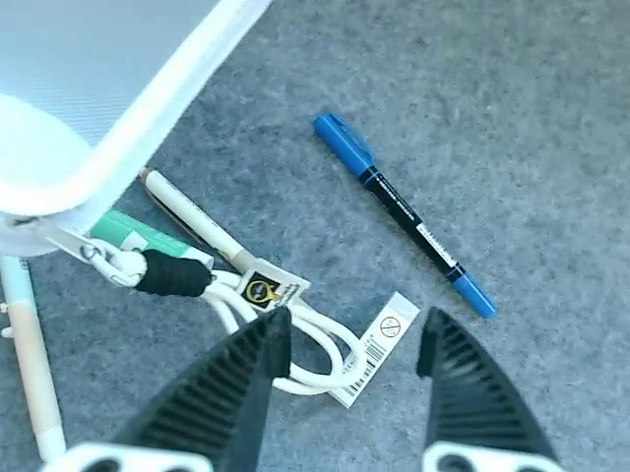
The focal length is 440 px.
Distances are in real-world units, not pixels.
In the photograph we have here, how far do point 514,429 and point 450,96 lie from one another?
217 mm

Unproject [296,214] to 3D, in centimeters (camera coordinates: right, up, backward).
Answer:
(-1.7, 1.2, -24.6)

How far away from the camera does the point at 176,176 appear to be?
0.247 meters

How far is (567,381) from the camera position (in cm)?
23.5

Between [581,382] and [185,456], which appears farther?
[581,382]

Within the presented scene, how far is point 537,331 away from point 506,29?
0.588 ft

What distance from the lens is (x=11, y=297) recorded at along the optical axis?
0.733ft

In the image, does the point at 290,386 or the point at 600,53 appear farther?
the point at 600,53

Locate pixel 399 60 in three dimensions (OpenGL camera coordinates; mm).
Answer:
(43, 105, -265)

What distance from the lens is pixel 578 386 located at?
0.234m

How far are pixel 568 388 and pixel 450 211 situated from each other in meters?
0.111

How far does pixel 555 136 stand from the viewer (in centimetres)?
25.9

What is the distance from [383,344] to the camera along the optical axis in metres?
0.219

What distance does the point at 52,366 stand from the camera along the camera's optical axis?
229mm

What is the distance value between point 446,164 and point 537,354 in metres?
0.114

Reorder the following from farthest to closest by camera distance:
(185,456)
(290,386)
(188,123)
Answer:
(188,123) → (290,386) → (185,456)

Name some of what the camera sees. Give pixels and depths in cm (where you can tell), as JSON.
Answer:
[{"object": "barcode tag", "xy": [379, 339], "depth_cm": 21.9}, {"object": "blue pen", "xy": [404, 211], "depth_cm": 23.8}, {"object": "white looped cord", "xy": [315, 346]}, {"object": "green-labelled stick", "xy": [128, 228], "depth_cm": 22.4}, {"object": "cream pen", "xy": [192, 218], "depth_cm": 23.4}]

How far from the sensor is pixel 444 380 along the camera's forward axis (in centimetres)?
9.7
